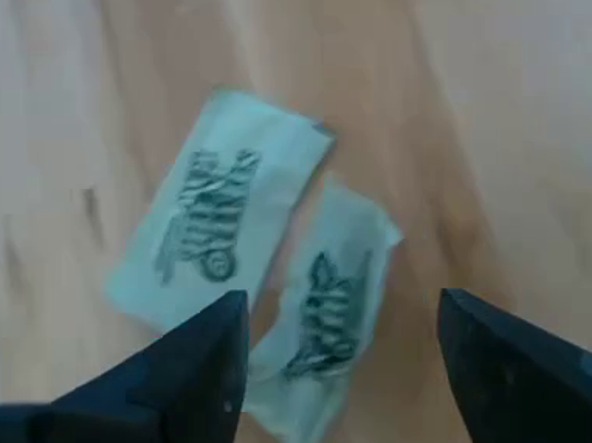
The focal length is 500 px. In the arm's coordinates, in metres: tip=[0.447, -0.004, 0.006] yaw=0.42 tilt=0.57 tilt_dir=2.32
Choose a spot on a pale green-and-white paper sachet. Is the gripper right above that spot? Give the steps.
Pale green-and-white paper sachet: at (327, 310)
Going straight down, the gripper lands at: (352, 313)
Offset right in the image ≈ -0.005 m
Offset up in the image ≈ 0.001 m
Image right, in the arm's axes = (cos(yaw), sin(yaw)) = (cos(0.42), sin(0.42)) = (0.913, 0.408)
Image up, in the arm's axes = (-sin(yaw), cos(yaw)) = (-0.408, 0.913)
Move = offset right * image right + offset up * image up = -0.005 * (0.913, 0.408) + 0.001 * (-0.408, 0.913) = (-0.005, -0.001) m
Target = tip + move = (0.447, -0.004) + (-0.005, -0.001) = (0.442, -0.005) m
Length of the move = sqrt((-0.005)^2 + (-0.001)^2) = 0.005 m
Lined up (within 0.02 m)? 0.005 < 0.02, so yes
